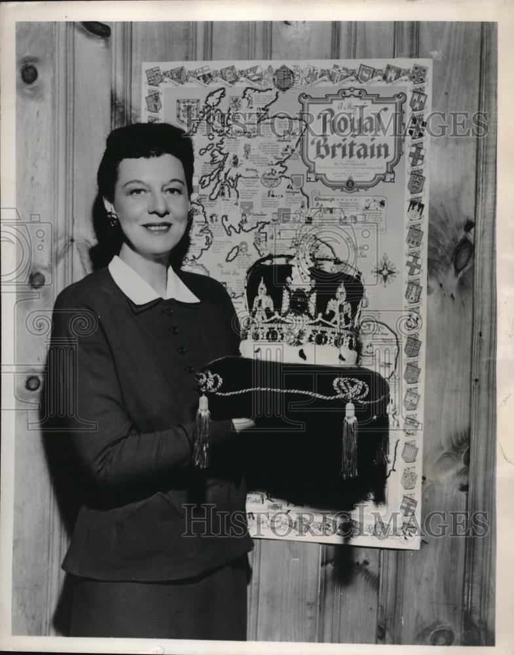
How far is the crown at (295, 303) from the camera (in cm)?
138.7
